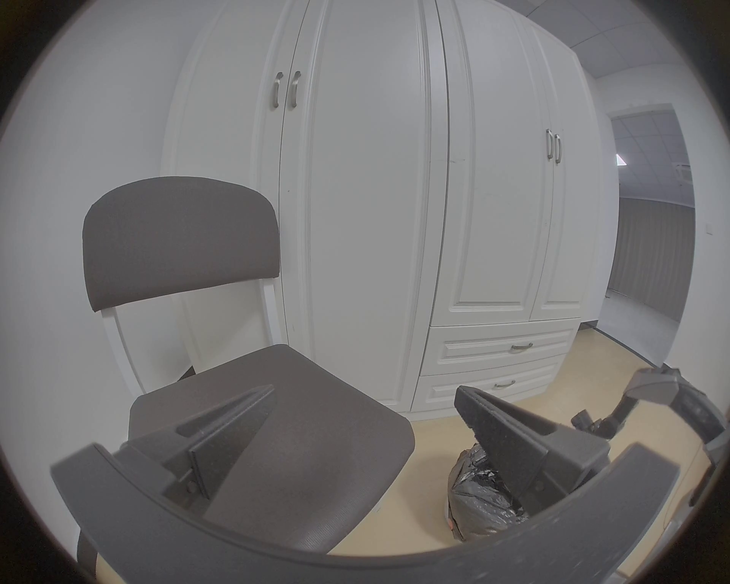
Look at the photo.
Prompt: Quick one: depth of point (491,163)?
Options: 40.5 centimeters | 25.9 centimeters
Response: 40.5 centimeters

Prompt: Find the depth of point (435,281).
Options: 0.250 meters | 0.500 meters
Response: 0.500 meters

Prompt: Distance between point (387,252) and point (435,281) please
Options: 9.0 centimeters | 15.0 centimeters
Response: 15.0 centimeters

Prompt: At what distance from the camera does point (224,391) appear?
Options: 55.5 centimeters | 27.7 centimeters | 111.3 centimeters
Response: 27.7 centimeters

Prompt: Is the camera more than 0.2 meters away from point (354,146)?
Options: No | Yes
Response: Yes

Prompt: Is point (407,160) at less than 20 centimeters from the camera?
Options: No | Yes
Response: No

